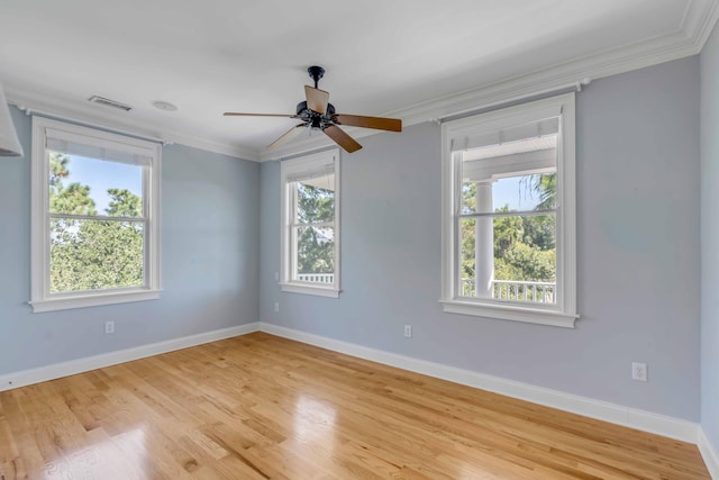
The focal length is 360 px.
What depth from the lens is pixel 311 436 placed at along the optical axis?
7.69 ft

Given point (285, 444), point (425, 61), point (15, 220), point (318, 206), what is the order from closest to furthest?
1. point (285, 444)
2. point (425, 61)
3. point (15, 220)
4. point (318, 206)

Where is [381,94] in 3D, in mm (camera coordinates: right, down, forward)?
(200, -1321, 3250)

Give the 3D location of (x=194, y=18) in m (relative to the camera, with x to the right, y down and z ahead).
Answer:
(-0.99, -1.33, 2.14)

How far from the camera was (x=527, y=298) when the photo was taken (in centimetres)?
305

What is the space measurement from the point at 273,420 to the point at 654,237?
2.91 m

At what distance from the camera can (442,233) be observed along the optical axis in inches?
133

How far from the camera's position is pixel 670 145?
236 centimetres

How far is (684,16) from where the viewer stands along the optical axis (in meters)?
2.11

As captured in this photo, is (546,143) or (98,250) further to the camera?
(98,250)

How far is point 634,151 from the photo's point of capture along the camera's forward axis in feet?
8.12

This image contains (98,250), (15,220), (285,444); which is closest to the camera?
(285,444)

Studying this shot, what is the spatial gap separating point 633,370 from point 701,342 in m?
0.43

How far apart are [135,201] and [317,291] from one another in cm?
230

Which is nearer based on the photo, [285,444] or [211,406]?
[285,444]

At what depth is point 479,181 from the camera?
3254mm

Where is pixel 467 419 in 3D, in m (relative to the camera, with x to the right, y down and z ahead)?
(0.78, 1.30, 2.57)

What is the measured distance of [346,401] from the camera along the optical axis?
112 inches

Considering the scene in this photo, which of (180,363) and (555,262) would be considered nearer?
(555,262)

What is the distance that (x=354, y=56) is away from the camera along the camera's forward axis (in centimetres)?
258

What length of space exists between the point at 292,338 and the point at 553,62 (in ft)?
13.3

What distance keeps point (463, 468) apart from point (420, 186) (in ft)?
7.77

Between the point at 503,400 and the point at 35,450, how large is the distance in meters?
3.22
